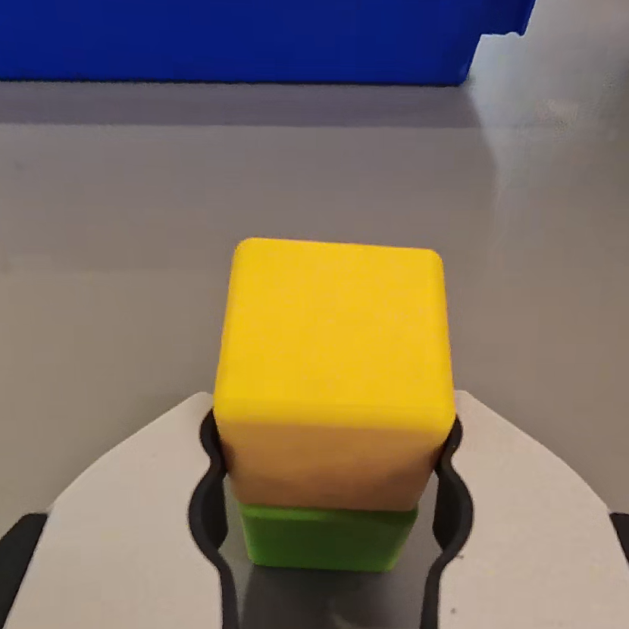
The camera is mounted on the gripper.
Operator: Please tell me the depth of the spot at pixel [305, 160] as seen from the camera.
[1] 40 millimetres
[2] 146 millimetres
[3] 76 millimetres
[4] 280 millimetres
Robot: 4
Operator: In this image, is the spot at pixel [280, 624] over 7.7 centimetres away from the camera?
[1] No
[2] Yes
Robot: 2
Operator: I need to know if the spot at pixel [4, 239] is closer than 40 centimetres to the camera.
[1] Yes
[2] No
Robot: 1
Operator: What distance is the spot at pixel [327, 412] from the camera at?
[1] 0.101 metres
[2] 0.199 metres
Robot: 1
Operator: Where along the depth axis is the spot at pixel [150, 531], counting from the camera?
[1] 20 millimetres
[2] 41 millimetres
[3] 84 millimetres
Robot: 3
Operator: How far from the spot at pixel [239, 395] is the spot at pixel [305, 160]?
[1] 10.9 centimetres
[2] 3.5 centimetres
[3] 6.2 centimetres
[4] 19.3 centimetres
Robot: 4
